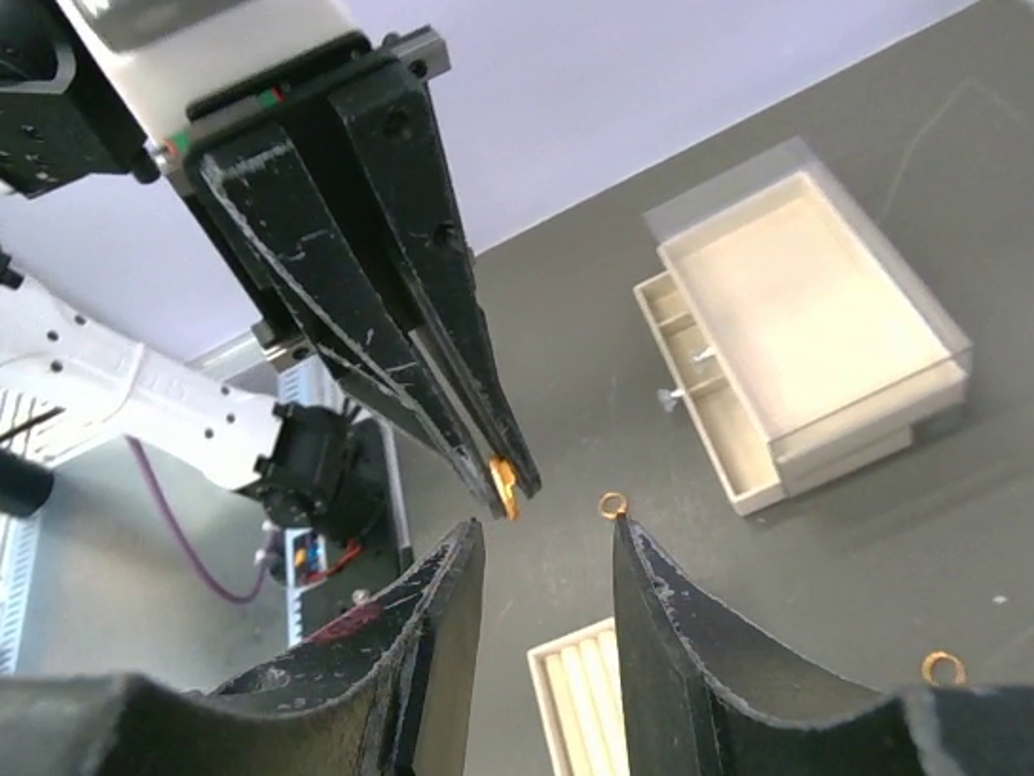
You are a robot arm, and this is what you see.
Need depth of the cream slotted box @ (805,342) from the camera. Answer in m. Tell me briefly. The cream slotted box @ (805,342) lies at roughly 0.55 m from the camera.
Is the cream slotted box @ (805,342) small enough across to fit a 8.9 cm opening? No.
